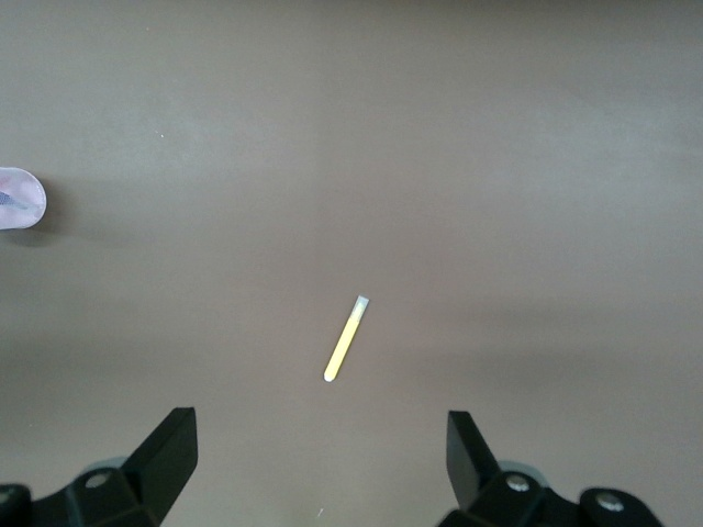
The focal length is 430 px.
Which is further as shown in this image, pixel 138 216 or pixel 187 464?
pixel 138 216

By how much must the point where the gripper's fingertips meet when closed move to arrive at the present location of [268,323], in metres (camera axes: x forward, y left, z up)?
(0.443, 0.111, -0.023)

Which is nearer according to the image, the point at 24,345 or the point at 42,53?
the point at 42,53

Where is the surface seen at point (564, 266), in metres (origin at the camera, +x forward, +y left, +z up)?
(0.603, -0.299, -0.001)

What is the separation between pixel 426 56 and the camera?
1.840 feet

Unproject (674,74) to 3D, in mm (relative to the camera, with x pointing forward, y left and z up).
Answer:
(570, -434, 259)

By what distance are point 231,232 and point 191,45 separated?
24.9 centimetres

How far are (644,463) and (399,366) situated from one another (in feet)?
1.357

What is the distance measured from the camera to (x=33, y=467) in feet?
2.071

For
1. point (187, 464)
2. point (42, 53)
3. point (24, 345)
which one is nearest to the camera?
point (187, 464)

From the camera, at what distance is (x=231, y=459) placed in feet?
2.085

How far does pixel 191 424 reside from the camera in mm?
147

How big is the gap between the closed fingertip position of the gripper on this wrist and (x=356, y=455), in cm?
52.6

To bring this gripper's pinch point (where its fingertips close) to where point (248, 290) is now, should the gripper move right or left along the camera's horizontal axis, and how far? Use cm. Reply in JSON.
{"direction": "left", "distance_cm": 13.8}

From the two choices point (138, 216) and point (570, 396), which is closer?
point (138, 216)

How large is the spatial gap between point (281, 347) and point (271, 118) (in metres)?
0.319

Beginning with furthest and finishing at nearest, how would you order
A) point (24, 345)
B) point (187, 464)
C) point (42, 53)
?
1. point (24, 345)
2. point (42, 53)
3. point (187, 464)

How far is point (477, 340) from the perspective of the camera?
2.021ft

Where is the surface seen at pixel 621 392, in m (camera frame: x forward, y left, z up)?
(0.631, -0.400, -0.191)

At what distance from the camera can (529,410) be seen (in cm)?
63.2

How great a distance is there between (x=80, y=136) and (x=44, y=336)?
0.945 feet

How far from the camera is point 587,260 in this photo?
0.603m

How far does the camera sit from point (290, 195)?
58.2 centimetres

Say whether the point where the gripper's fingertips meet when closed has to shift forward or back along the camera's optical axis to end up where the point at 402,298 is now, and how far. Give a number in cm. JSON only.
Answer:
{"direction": "forward", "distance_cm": 44.1}

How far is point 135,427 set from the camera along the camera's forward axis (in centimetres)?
62.5

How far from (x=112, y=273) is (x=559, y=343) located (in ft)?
2.127

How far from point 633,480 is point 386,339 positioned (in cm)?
44.9
